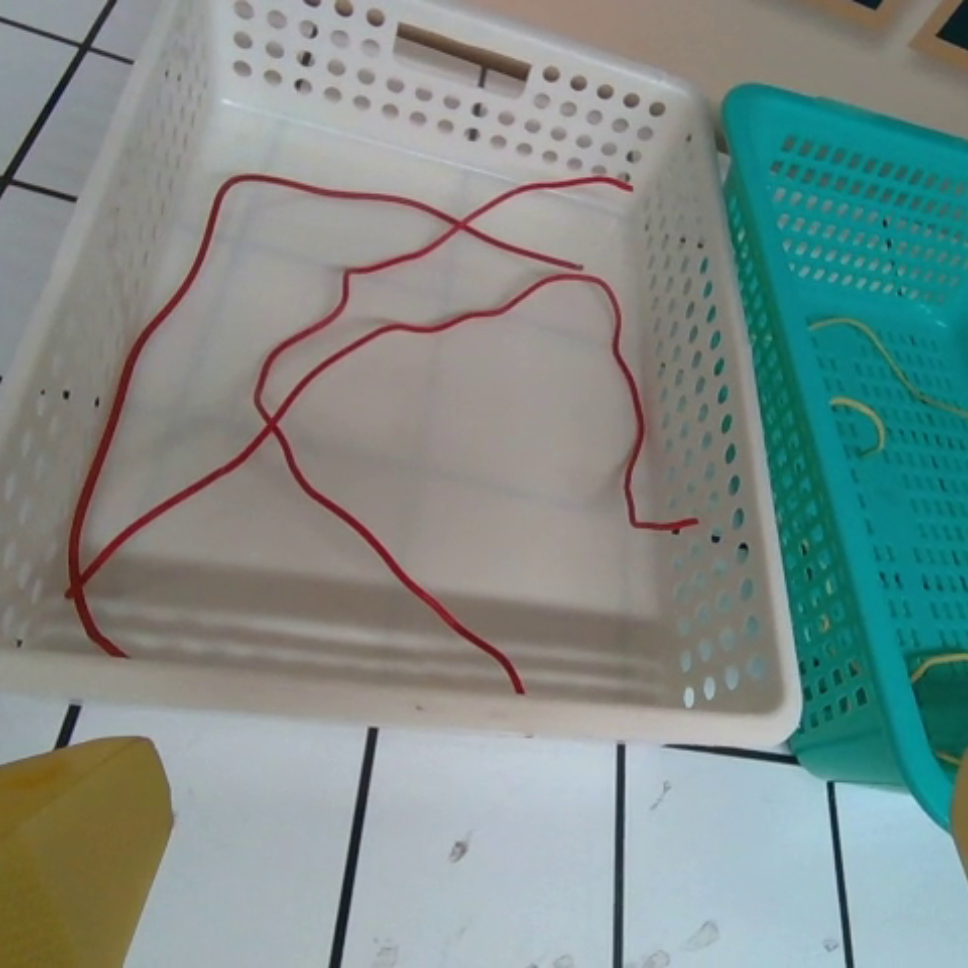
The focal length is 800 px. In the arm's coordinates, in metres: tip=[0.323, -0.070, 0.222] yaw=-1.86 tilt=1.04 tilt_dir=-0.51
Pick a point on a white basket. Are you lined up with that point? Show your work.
White basket: at (474, 442)
Where the gripper would land if lowered straight down: (333, 896)
Gap right in the image ≈ 0.036 m
Gap up in the image ≈ 0.186 m
Image right, in the arm's axes = (cos(yaw), sin(yaw)) = (cos(-1.86), sin(-1.86)) = (-0.285, -0.958)
Image up, in the arm's axes = (-sin(yaw), cos(yaw)) = (0.958, -0.285)
Move = gap right * image right + gap up * image up = 0.036 * (-0.285, -0.958) + 0.186 * (0.958, -0.285) = (0.168, -0.087) m
Goal = tip + move = (0.323, -0.070) + (0.168, -0.087) = (0.491, -0.157) m
Length of the move = sqrt(0.168^2 + (-0.087)^2) = 0.189 m
Lined up (within 0.02 m)? 0.189 >= 0.02, so no
